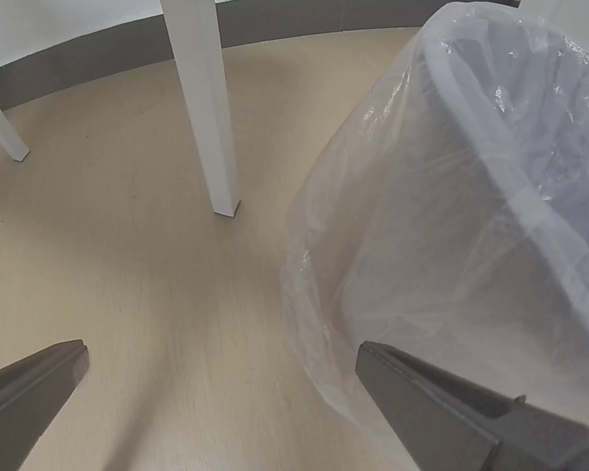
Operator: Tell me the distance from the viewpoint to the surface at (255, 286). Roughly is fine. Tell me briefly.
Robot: 30 centimetres.
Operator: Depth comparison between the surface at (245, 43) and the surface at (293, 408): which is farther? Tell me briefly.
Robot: Looks like the surface at (245, 43).
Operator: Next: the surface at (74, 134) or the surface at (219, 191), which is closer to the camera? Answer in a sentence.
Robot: I'd say the surface at (219, 191).
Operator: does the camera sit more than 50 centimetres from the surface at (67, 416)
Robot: no
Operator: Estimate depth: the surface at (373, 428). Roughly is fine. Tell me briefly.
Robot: Maybe 25 centimetres.
